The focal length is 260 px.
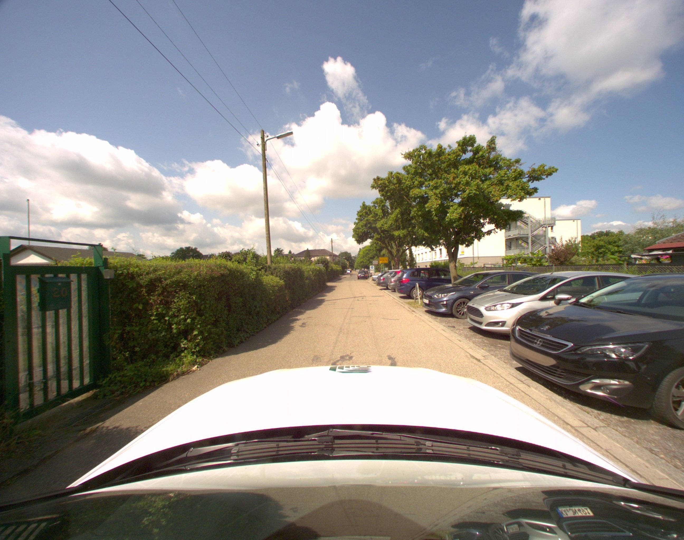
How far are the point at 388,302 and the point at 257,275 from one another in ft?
22.7

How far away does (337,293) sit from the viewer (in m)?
18.0

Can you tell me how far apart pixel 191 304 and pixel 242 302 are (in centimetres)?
170

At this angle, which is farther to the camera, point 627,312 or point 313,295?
point 313,295

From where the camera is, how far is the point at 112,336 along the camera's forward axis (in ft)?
12.4

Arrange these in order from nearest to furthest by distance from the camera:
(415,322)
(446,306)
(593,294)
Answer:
(593,294)
(415,322)
(446,306)

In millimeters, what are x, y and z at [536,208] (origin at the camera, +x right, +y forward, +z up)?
(29127, 39341, 9023)

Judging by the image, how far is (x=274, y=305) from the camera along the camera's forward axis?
819 centimetres

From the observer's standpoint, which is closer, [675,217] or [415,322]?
[415,322]

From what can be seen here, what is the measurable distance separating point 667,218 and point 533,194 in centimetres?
993

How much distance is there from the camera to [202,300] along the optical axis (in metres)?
4.56

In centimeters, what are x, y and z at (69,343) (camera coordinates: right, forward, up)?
(-359, 331, -96)

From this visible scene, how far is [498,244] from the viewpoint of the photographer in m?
39.4

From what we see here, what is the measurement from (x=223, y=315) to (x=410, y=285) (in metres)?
9.85

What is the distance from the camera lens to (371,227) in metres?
23.4

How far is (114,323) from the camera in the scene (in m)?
3.88

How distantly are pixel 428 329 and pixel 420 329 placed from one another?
32 centimetres

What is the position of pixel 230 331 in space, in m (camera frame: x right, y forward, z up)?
(-2.46, 5.44, -1.32)

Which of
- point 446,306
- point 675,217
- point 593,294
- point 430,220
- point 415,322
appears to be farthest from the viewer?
point 675,217

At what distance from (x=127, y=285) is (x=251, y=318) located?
282cm

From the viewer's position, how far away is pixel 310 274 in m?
15.6

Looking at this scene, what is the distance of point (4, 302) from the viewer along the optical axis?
269 cm

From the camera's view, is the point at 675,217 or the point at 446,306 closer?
the point at 446,306
